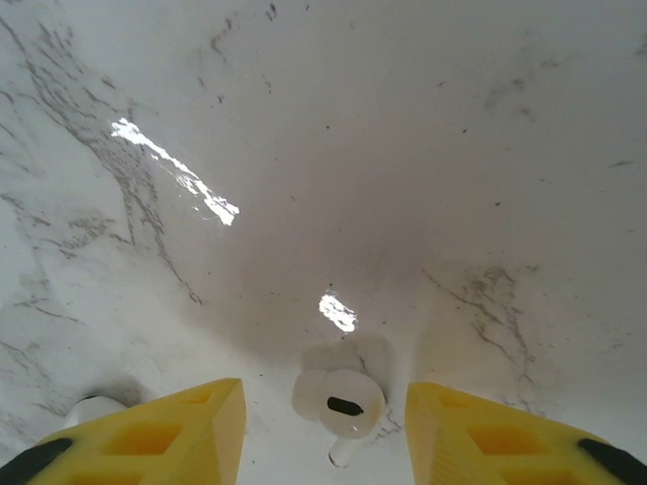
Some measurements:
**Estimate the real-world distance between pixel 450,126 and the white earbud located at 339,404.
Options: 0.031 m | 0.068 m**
0.068 m

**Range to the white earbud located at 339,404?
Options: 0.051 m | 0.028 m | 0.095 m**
0.095 m

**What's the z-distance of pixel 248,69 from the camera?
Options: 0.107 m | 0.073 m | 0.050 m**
0.073 m

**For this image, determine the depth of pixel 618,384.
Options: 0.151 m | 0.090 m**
0.090 m

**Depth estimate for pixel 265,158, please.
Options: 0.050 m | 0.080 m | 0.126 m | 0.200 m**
0.080 m

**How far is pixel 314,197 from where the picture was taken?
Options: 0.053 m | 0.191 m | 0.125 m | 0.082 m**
0.082 m

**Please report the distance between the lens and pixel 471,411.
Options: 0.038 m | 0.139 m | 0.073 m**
0.073 m

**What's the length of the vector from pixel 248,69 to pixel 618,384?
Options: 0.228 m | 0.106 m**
0.106 m

